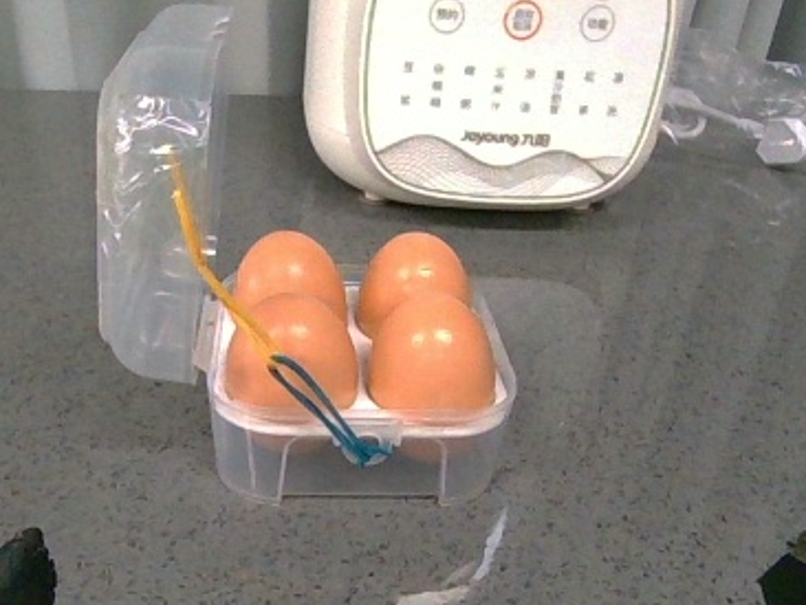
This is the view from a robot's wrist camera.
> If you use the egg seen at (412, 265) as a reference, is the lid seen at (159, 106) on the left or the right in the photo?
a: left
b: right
a
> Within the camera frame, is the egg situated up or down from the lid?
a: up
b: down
b
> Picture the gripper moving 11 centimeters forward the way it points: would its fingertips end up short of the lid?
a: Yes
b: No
a
